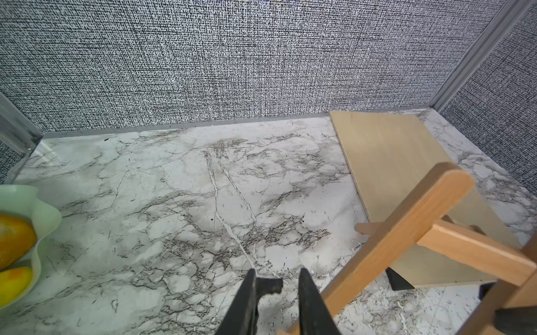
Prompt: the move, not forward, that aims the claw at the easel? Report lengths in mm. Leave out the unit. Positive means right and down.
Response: (+90, -5)

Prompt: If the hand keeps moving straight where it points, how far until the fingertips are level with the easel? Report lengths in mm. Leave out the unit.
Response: 31

